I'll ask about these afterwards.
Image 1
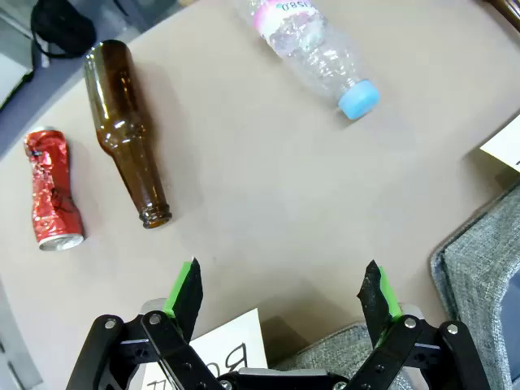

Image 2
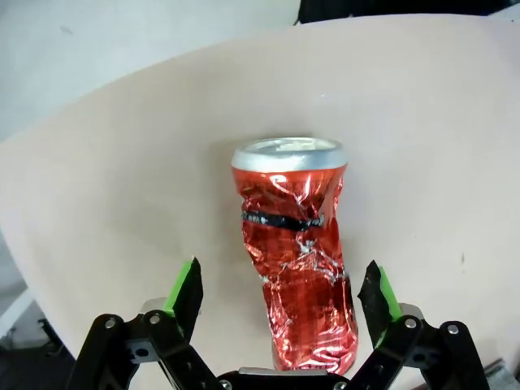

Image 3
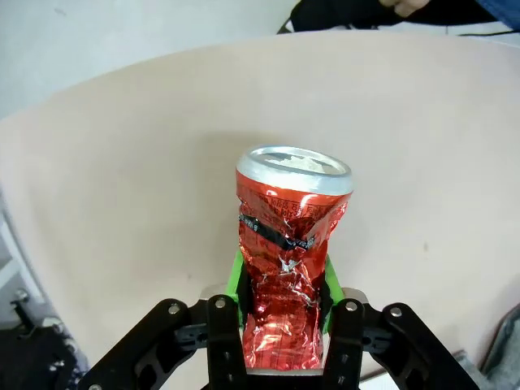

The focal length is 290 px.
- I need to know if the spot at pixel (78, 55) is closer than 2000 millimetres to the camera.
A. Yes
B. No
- A
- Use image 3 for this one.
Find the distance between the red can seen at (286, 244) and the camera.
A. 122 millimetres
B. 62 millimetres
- A
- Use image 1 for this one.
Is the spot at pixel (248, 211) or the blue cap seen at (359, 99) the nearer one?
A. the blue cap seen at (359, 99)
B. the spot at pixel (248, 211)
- A
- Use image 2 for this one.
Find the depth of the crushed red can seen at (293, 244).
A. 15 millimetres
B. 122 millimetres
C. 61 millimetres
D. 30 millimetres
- B
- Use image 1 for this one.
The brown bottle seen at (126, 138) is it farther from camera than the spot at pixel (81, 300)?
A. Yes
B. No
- B
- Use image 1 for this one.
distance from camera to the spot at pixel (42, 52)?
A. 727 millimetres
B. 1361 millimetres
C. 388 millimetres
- B
